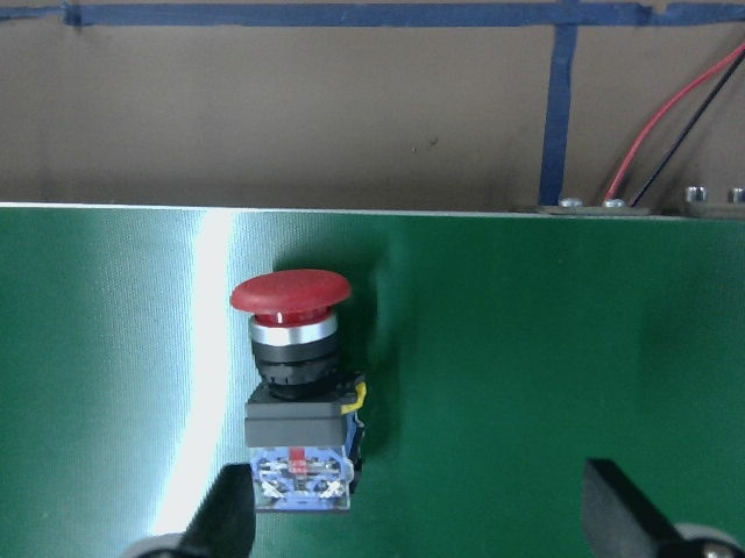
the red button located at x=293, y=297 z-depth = 0.171 metres.
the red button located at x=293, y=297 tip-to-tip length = 0.038 metres.
